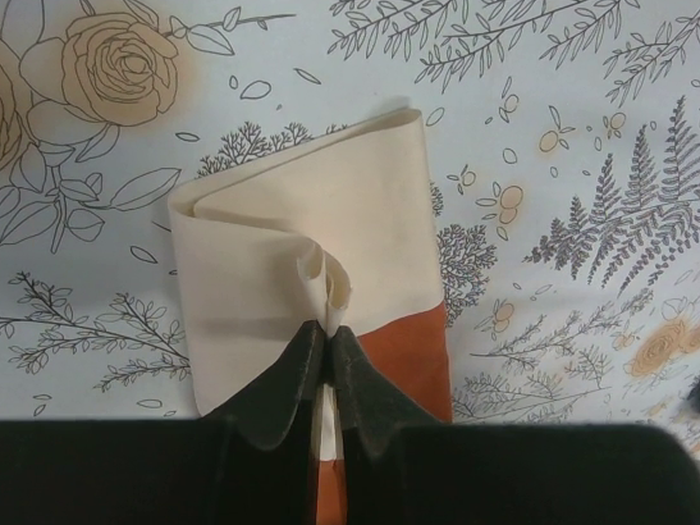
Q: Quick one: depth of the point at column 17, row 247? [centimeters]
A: Roughly 12.8 centimeters from the viewpoint.
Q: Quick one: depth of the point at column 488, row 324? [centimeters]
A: Roughly 23.0 centimeters from the viewpoint.
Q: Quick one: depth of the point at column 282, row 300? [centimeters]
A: Roughly 16.0 centimeters from the viewpoint.
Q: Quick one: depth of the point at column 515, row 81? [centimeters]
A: Roughly 17.0 centimeters from the viewpoint.
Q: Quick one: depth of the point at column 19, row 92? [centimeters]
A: Roughly 11.2 centimeters from the viewpoint.
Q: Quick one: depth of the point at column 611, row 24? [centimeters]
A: Roughly 17.5 centimeters from the viewpoint.
